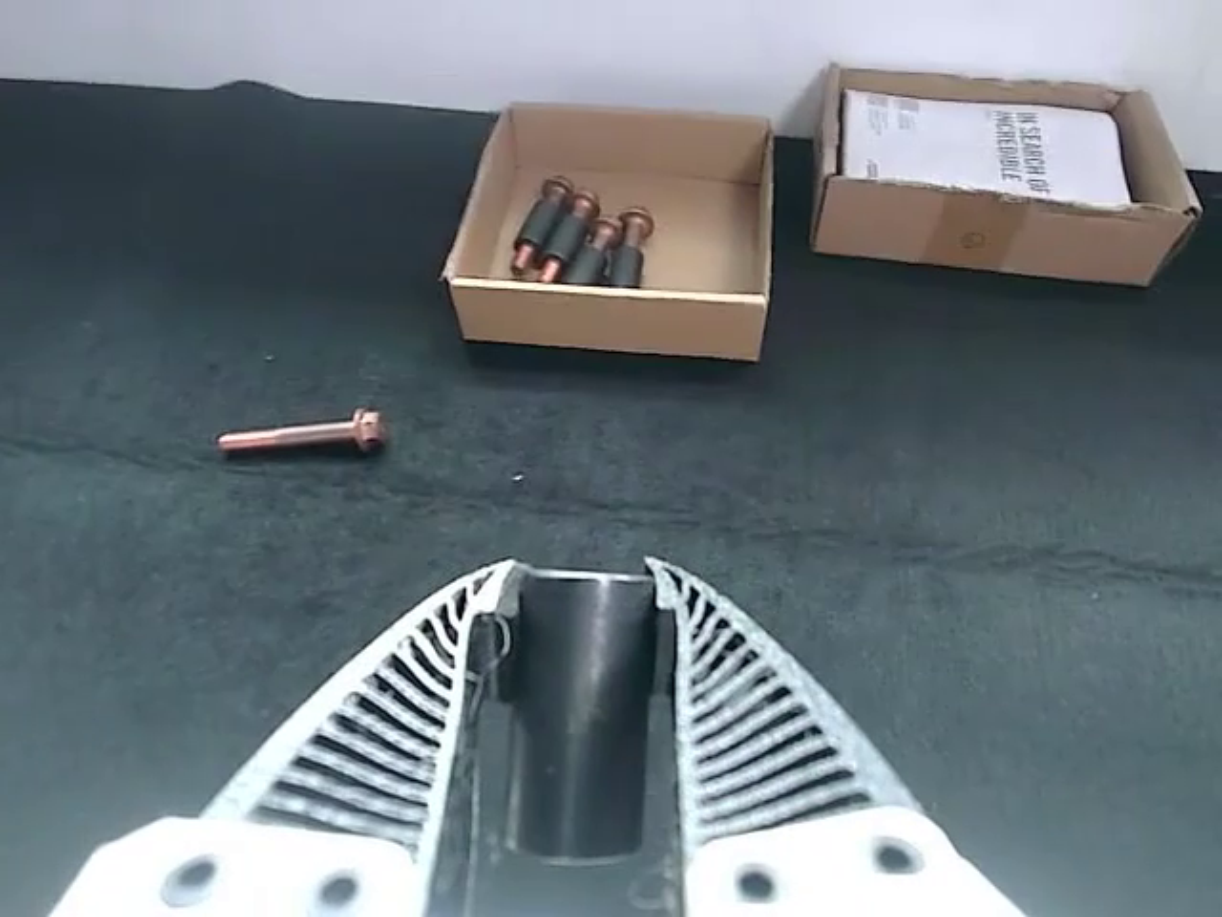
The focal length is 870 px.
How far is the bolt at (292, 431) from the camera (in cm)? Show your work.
Real size ≈ 7.8 cm
Opposite edges: (226, 432), (384, 430)
Apparent size = √((384 - 226)² + (432 - 430)²) = 158 px
Depth = focal length × real size / apparent size = 870 × 7.8 / 158 = 42.9 cm
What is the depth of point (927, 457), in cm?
41.1
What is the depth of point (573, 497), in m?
0.402
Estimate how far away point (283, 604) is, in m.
0.372
